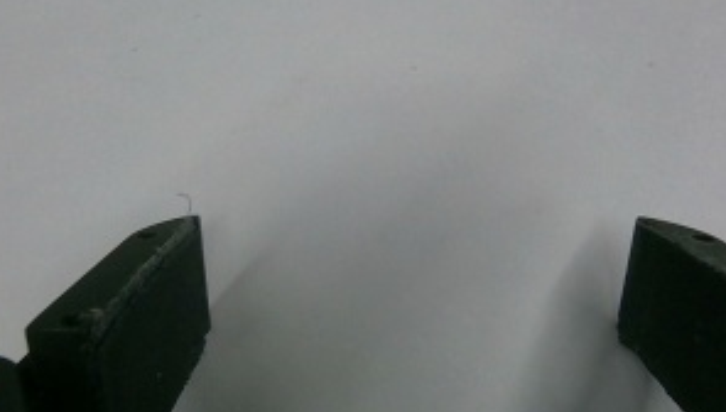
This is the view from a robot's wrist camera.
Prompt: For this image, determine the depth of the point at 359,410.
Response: 4.0 inches

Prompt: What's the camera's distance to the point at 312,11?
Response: 6.0 inches

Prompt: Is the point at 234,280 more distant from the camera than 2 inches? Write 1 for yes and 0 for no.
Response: 1

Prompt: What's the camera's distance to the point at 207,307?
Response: 4.2 inches

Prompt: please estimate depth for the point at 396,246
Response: 4.7 inches

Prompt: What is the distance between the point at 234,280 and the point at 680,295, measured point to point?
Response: 3.3 inches

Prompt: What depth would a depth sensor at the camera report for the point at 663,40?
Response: 5.7 inches

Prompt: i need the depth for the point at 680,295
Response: 3.0 inches

